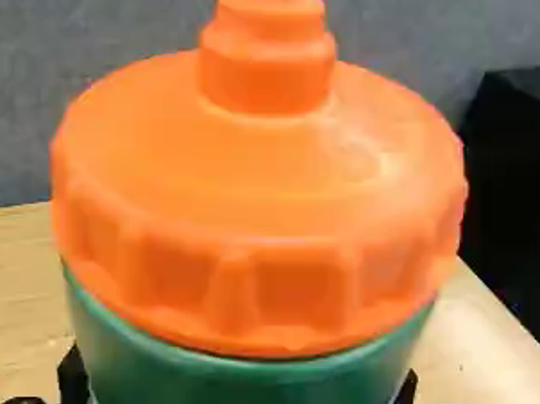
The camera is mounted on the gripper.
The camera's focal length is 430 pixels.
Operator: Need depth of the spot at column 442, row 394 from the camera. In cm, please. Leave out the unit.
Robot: 34.1
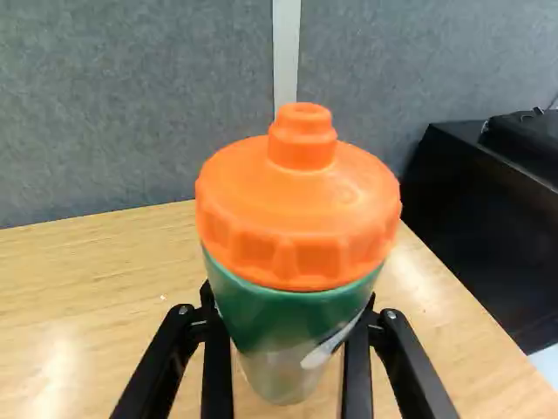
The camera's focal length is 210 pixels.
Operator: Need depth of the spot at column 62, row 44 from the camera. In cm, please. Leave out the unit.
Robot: 24.7
